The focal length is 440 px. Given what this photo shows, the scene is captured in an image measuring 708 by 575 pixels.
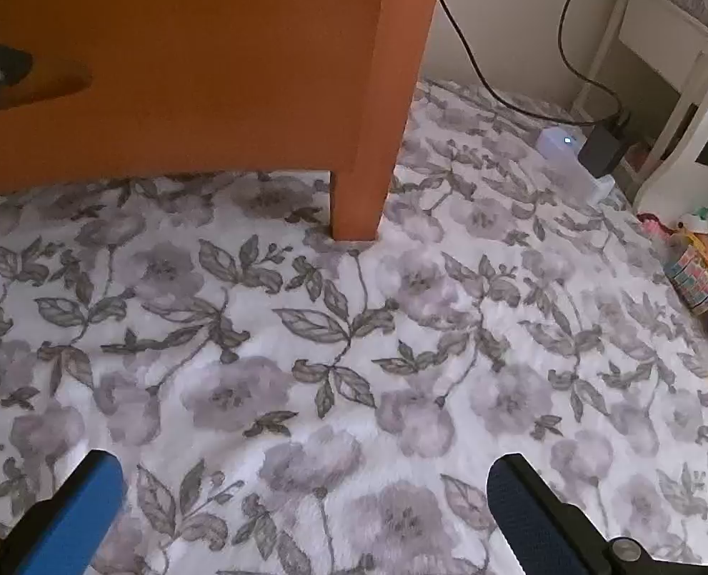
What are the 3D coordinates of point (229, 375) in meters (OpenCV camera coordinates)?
(-0.087, 0.061, 0.296)

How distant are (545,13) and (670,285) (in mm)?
436

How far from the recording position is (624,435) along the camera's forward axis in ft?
1.043

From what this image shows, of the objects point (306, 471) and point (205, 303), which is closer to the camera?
point (306, 471)

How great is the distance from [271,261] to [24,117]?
0.229 meters

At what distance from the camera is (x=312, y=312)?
339mm

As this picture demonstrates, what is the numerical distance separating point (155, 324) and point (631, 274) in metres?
0.494

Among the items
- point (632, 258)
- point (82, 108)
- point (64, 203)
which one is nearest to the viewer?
point (82, 108)

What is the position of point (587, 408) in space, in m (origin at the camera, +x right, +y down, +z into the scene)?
(0.202, 0.098, 0.328)

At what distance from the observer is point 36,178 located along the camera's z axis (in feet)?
0.869

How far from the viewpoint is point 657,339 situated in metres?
0.391

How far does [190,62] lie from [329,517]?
294 millimetres

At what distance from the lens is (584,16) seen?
539mm

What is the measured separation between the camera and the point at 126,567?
20.4cm

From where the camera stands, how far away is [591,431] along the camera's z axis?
31.5 cm

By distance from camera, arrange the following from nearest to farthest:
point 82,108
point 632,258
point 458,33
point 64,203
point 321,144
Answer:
point 82,108 < point 321,144 < point 64,203 < point 632,258 < point 458,33

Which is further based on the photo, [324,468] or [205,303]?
[205,303]

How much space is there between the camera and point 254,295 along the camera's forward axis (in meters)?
0.339

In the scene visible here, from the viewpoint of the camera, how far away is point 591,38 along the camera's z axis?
57.0 cm

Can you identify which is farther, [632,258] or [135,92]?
[632,258]

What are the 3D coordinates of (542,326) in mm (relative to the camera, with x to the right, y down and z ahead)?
(171, 32, 371)

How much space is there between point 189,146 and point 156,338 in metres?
0.142

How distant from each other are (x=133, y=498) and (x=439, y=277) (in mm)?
298
